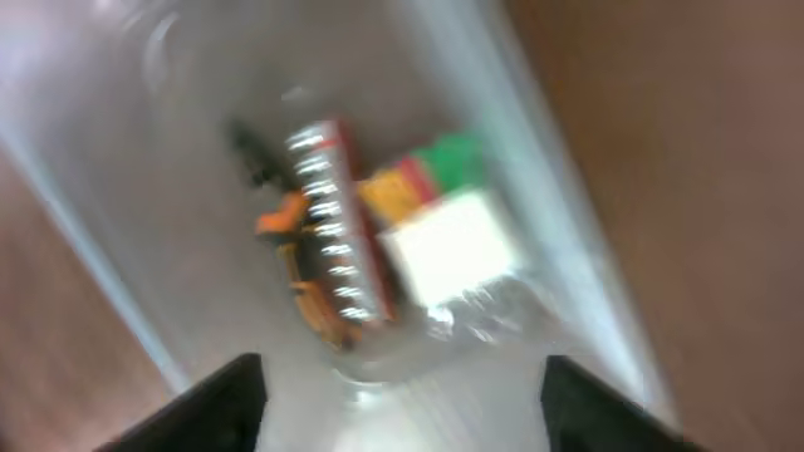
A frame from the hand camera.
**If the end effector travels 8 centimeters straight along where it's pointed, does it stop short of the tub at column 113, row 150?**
Yes.

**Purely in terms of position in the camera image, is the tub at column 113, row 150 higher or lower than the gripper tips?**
Higher.

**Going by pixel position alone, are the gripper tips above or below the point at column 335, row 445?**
Above.

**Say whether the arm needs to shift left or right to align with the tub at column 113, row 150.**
Left.

